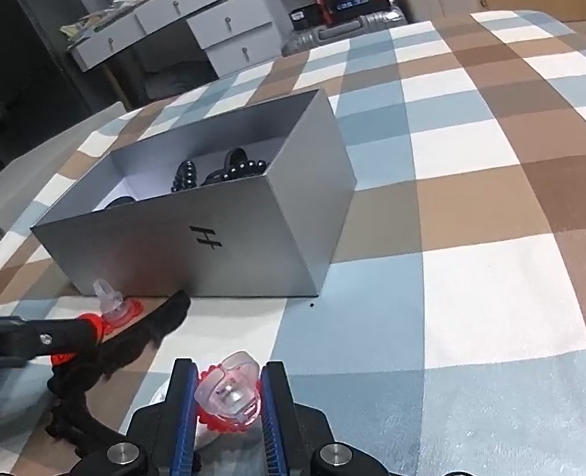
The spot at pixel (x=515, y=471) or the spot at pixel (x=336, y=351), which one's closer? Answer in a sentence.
Between the spot at pixel (x=515, y=471) and the spot at pixel (x=336, y=351), the nearer to the camera turns out to be the spot at pixel (x=515, y=471).
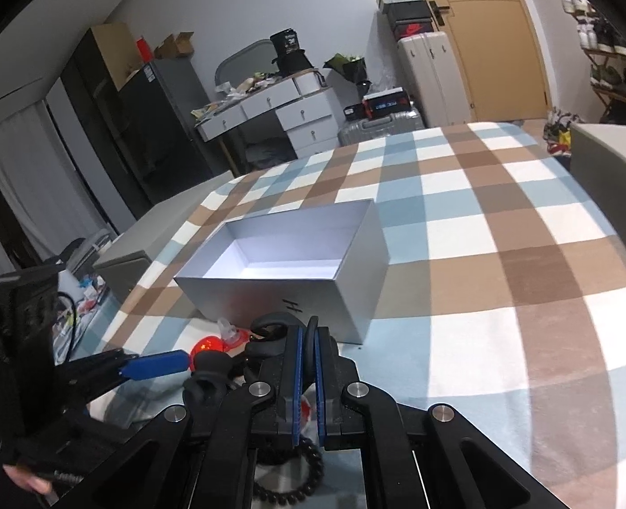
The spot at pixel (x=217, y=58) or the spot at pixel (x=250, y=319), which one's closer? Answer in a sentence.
Between the spot at pixel (x=217, y=58) and the spot at pixel (x=250, y=319), the nearer to the camera turns out to be the spot at pixel (x=250, y=319).
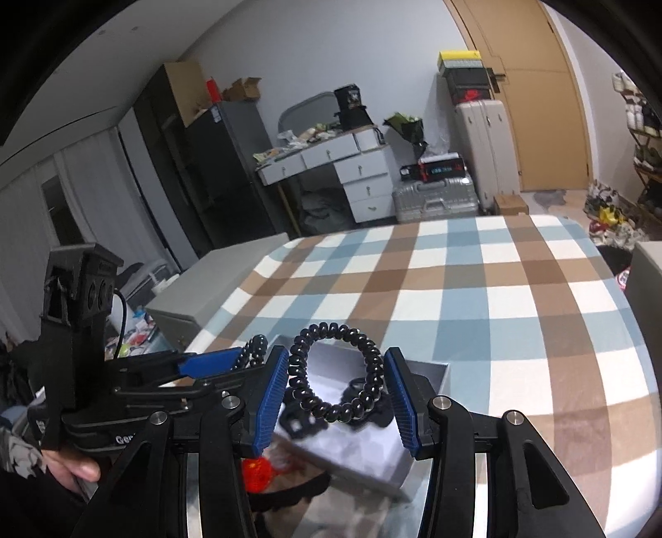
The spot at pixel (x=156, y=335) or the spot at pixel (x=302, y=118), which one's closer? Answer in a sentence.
Between the spot at pixel (x=156, y=335) and the spot at pixel (x=302, y=118), the nearer to the camera turns out to be the spot at pixel (x=156, y=335).
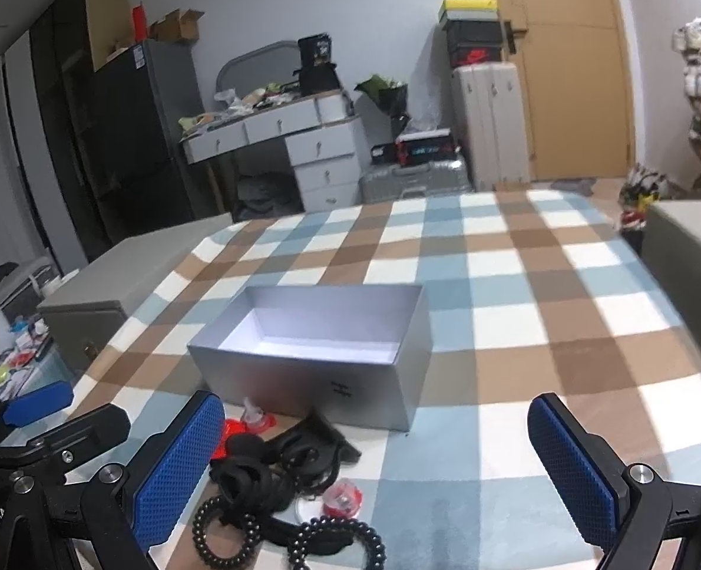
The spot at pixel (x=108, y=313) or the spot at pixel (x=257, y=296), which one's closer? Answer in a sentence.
Between the spot at pixel (x=108, y=313) and the spot at pixel (x=257, y=296), the nearer to the camera turns out to be the spot at pixel (x=257, y=296).
